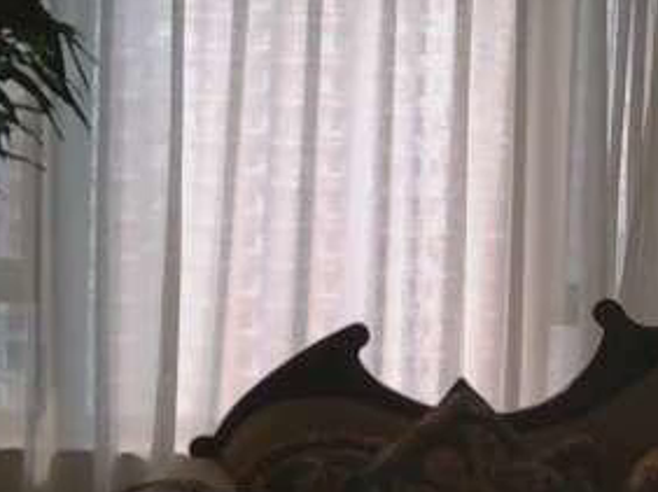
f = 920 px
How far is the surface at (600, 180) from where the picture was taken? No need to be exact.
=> 2.54 meters
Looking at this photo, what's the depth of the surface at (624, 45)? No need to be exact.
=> 2.56 meters
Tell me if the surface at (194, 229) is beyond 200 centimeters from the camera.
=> Yep
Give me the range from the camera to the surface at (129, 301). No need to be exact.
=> 2.59 meters
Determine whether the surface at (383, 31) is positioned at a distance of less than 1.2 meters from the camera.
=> Nope
